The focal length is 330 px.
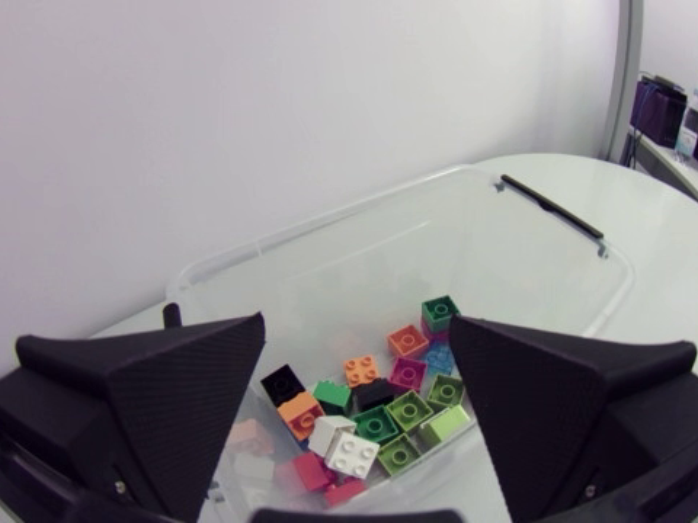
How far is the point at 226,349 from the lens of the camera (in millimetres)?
82

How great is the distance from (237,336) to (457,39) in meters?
0.62

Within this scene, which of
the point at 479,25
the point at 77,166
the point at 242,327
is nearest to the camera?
the point at 242,327

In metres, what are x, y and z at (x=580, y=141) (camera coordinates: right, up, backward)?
(0.915, 0.455, -1.000)

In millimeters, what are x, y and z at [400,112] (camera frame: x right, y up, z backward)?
(86, 249, -507)

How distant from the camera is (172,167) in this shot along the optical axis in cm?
35.8

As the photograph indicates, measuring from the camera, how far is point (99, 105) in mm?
262

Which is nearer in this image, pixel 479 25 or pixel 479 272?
pixel 479 272

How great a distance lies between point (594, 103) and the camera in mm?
937

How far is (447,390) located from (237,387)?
0.25 meters

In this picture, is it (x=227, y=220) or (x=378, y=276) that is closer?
(x=378, y=276)

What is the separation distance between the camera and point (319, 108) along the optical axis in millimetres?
430

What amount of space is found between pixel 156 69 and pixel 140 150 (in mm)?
99

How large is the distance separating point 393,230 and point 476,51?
498 millimetres

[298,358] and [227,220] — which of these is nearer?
[298,358]

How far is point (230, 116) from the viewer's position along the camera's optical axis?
36.8 cm

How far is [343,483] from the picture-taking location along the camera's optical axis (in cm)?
21.9

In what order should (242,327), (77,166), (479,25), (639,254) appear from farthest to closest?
(479,25)
(639,254)
(77,166)
(242,327)

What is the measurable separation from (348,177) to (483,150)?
0.37 m

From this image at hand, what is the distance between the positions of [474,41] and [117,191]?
0.65 metres

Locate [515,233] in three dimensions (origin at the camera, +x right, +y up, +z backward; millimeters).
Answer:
(145, 23, -261)

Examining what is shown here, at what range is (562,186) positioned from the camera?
57.8 cm

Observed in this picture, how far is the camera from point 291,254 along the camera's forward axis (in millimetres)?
240
